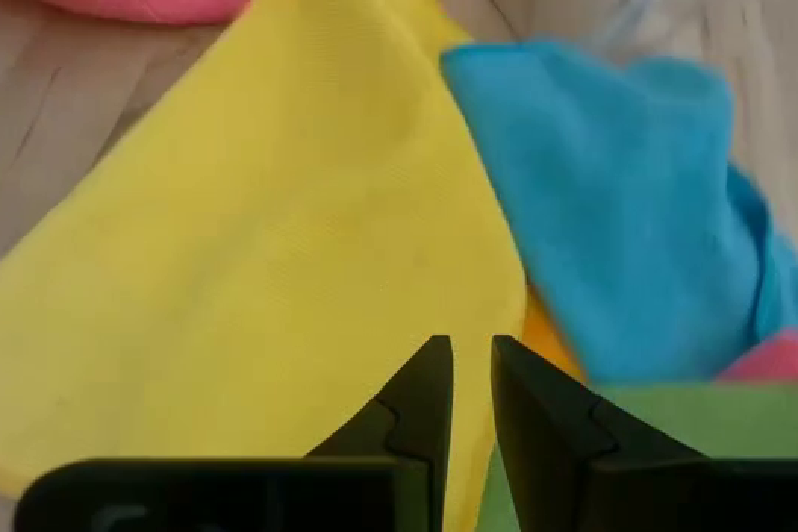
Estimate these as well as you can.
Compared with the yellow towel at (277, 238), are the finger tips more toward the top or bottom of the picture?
Bottom

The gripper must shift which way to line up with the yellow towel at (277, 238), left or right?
Left

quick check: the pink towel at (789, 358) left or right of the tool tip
Right

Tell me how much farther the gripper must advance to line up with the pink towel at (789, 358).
0.088 m

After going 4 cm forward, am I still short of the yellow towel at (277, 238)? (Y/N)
Y

